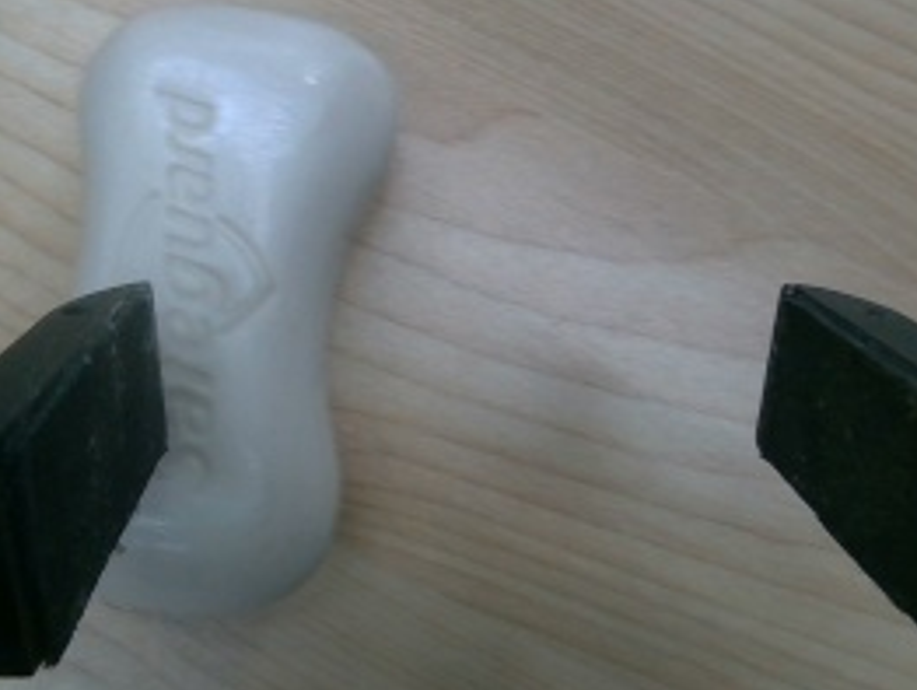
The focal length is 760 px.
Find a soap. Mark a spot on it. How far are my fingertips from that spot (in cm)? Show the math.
Where the fingertips would meet: at (461, 327), depth ≈ 11.2 cm
Soap: at (232, 267), depth ≈ 10.7 cm
Ahead = object depth - fingertip depth = 10.7 - 11.2 = -0.5 cm
Right of the fingertips ≈ -3.3 cm
Down from the fingertips ≈ -0.9 cm
Straight-line distance = sqrt(ahead^2 + right^2 + down^2) = sqrt((-0.5)^2 + (-3.3)^2 + (-0.9)^2) = 3.5 cm
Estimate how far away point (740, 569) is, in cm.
13.0
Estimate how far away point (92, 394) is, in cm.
7.3
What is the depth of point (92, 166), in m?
0.11
